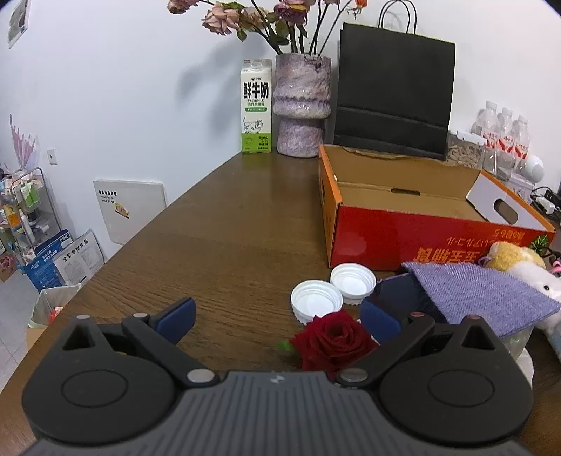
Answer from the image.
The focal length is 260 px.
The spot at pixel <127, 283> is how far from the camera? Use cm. 23.2cm.
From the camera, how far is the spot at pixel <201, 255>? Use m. 0.275m.
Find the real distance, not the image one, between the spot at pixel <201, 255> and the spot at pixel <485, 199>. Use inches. 18.6in.
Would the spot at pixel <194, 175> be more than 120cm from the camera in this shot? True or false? False.
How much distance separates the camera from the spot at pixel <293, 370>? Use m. 0.165m.
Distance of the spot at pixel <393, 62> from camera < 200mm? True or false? False.
